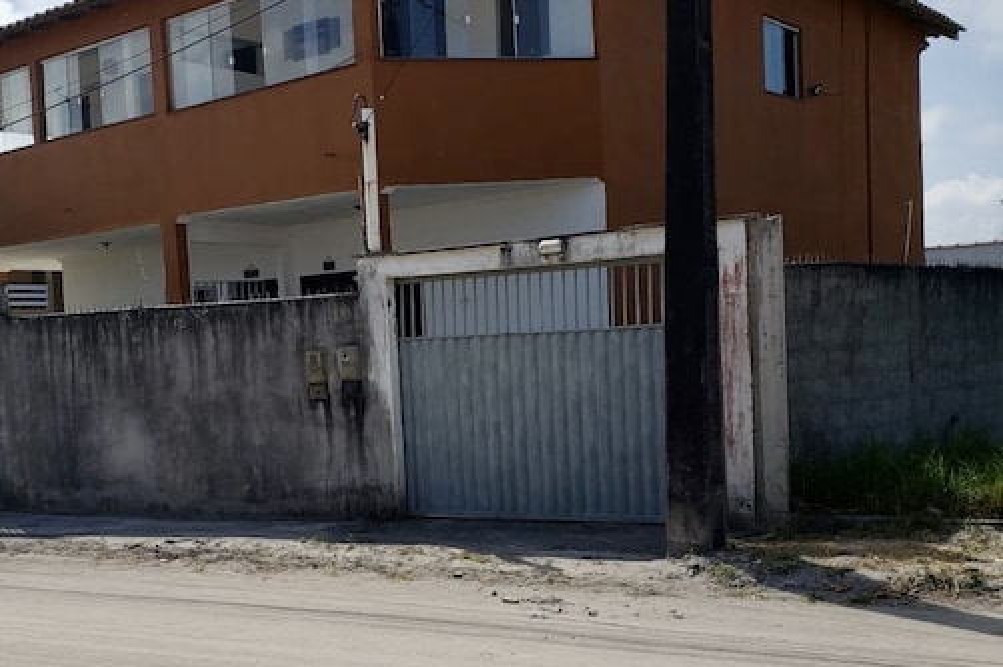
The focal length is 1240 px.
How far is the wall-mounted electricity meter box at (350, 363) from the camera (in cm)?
1135.2
